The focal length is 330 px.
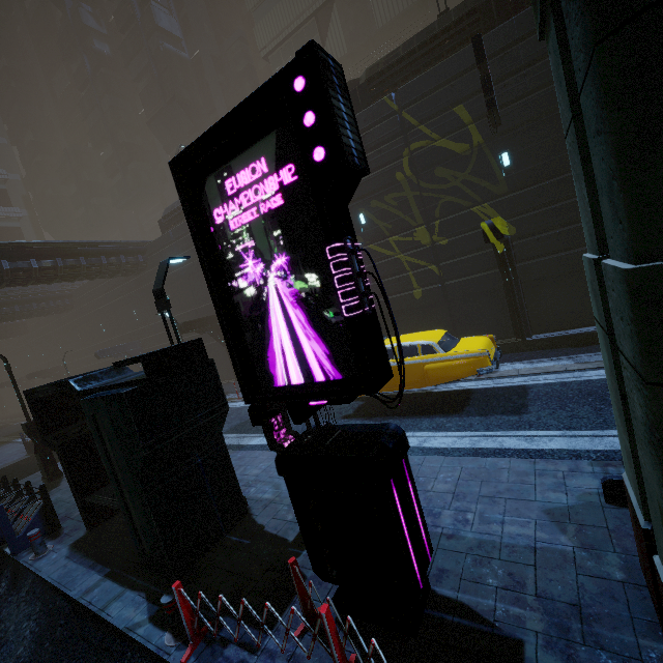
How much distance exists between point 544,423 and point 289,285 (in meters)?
6.77

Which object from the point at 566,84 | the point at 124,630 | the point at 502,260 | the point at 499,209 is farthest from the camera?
the point at 499,209

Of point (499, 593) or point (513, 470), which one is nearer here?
point (499, 593)

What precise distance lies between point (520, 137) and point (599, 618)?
15.0 meters

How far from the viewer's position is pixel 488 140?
44.2 ft

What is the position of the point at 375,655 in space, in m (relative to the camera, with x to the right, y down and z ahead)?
(0.49, 3.59, 3.68)

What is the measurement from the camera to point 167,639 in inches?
181

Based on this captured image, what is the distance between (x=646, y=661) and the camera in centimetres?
300

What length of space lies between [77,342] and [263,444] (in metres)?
37.7

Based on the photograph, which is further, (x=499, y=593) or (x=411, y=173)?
(x=411, y=173)

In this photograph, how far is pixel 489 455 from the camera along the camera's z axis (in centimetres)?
670

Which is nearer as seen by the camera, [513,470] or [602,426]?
[513,470]

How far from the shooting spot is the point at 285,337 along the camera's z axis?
3.90m

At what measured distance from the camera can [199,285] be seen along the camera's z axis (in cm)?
2459

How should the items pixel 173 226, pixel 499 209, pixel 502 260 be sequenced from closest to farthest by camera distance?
pixel 502 260
pixel 499 209
pixel 173 226

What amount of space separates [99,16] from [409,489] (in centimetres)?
6672

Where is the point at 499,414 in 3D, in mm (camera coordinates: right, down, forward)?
(4166, 2064, 8203)

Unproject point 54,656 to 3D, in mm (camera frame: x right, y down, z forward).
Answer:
(-4761, 5580, 5695)

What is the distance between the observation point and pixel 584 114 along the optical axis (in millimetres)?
2170

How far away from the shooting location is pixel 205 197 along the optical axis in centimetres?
403

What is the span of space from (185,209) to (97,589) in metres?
6.93

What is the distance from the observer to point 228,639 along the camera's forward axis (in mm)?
4348

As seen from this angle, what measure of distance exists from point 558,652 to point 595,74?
4.81 m
